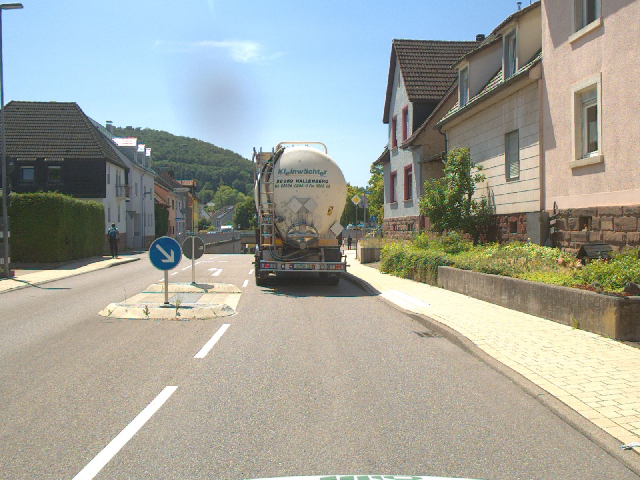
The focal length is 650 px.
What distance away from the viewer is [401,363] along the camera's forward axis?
7.63 metres

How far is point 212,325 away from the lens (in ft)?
34.8

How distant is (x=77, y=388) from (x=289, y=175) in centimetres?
1094

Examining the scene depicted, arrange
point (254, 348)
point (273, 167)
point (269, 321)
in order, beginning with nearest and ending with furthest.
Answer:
point (254, 348)
point (269, 321)
point (273, 167)

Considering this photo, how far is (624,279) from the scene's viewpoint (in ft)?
31.2

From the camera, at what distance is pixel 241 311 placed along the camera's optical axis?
12744 mm

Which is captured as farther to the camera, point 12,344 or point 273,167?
point 273,167

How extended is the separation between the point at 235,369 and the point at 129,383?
118cm

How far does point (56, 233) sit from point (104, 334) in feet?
59.2

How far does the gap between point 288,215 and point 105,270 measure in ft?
38.3

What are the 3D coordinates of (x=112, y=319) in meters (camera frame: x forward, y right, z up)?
(11.47, -3.65, -1.33)

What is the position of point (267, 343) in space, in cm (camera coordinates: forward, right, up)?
(900, -73, -137)

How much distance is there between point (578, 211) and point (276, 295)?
7.48 metres

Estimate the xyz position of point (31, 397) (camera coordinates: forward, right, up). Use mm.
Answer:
(5989, -2645, -1367)

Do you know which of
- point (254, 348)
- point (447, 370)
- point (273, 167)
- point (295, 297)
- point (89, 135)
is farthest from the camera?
point (89, 135)

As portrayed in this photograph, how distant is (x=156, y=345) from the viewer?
8788 millimetres

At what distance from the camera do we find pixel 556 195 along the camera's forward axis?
16278 mm

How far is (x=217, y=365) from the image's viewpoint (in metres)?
7.37

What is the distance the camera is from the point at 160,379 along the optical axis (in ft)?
22.1

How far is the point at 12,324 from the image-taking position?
1069 centimetres

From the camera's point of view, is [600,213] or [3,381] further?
[600,213]

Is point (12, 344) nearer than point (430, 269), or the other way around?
point (12, 344)

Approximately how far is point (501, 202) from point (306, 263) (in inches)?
271
